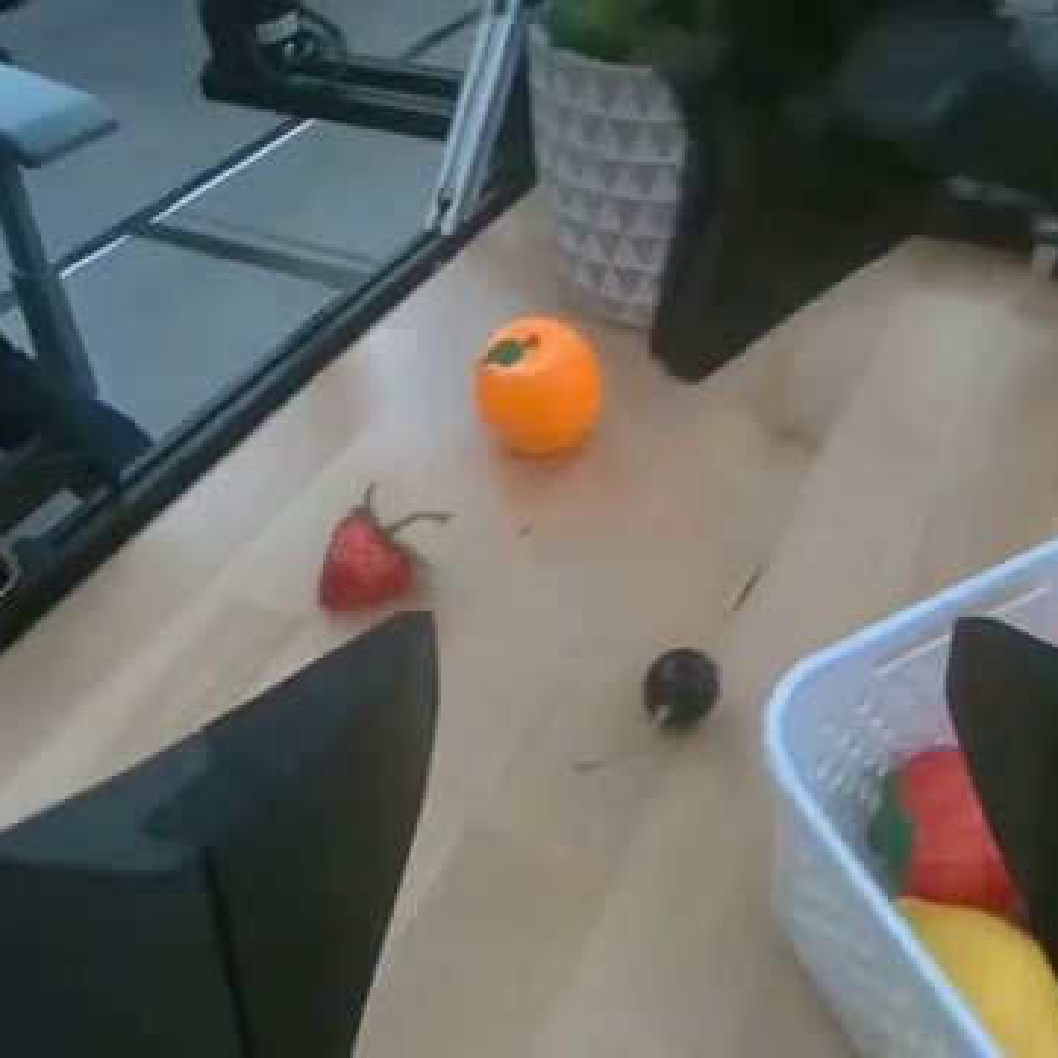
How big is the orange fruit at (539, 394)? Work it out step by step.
Actual size ~ 5.5 cm
Edge pixels: (539, 318), (539, 454)
Size in the image = 454 - 318 = 136 px
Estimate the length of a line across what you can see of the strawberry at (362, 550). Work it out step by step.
Actual size ~ 3.2 cm
Edge pixels: (332, 535), (414, 575)
Size in the image = sqrt((414 - 332)**2 + (575 - 535)**2) = 91 px
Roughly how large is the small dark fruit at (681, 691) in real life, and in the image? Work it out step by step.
Actual size ~ 2.5 cm
Edge pixels: (681, 650), (681, 730)
Size in the image = 730 - 650 = 80 px
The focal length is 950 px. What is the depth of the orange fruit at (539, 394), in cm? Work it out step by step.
Depth = focal length * actual size / size in the image = 950 * 5.5 / 136 = 38.4 cm
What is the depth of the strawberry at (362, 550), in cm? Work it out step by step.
Depth = focal length * actual size / size in the image = 950 * 3.2 / 91 = 33.4 cm
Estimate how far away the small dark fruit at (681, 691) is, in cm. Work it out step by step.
Depth = focal length * actual size / size in the image = 950 * 2.5 / 80 = 29.7 cm
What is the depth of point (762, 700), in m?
0.32
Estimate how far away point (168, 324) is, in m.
2.15
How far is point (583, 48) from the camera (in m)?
0.41
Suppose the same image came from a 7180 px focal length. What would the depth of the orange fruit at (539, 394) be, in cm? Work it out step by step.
Depth = focal length * actual size / size in the image = 7180 * 5.5 / 136 = 290.4 cm
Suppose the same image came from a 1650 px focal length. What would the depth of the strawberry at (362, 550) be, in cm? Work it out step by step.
Depth = focal length * actual size / size in the image = 1650 * 3.2 / 91 = 58.0 cm
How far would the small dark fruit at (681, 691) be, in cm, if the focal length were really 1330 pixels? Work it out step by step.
Depth = focal length * actual size / size in the image = 1330 * 2.5 / 80 = 41.6 cm
